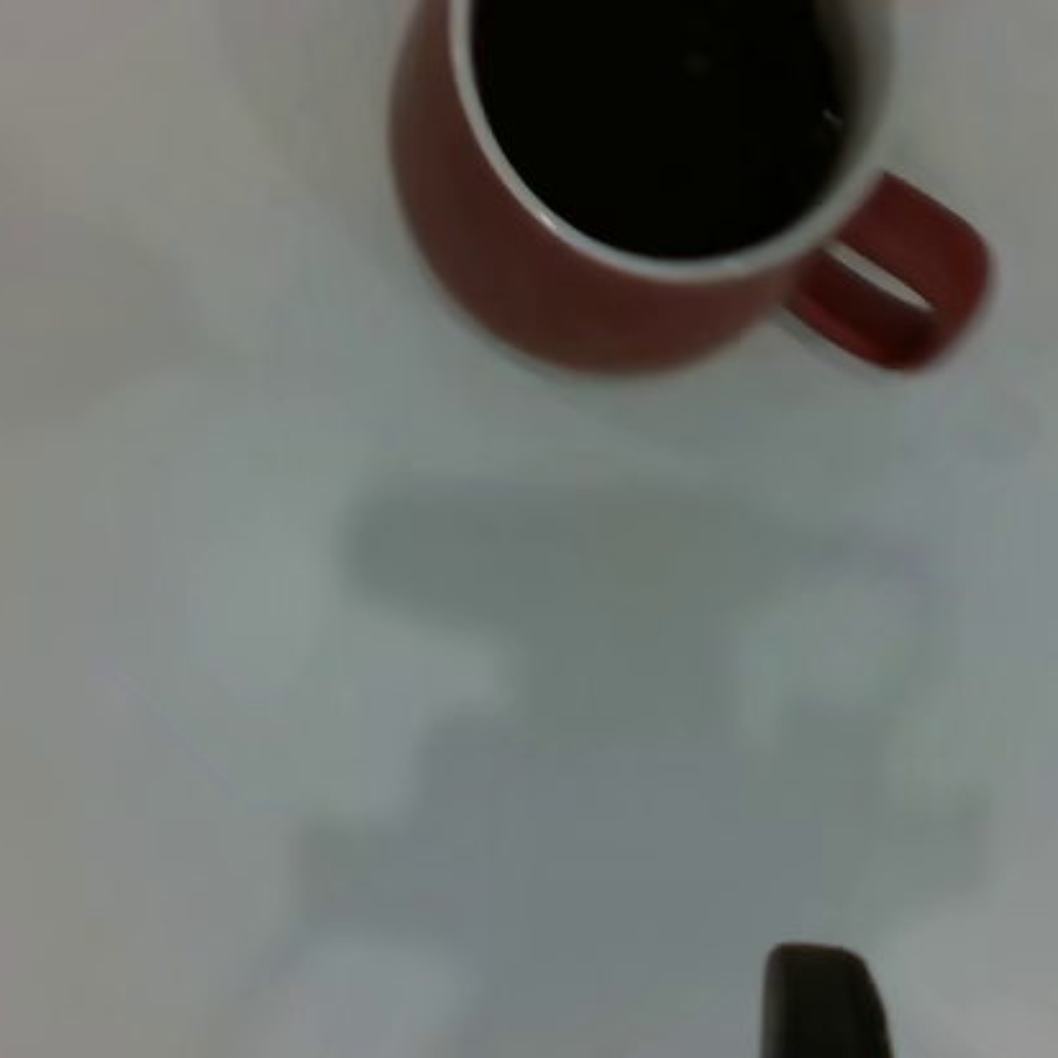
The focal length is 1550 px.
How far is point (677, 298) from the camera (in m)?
0.29
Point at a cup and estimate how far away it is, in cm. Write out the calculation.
Location: (529, 285)
Endpoints: (395, 187), (910, 187)
Size in pixels = 910 - 395 = 515 px
True size: about 11.1 cm
Depth = focal length * true size / size in pixels = 1550 * 11.1 / 515 = 33.4 cm
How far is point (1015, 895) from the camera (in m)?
0.38
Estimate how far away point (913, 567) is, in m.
0.37
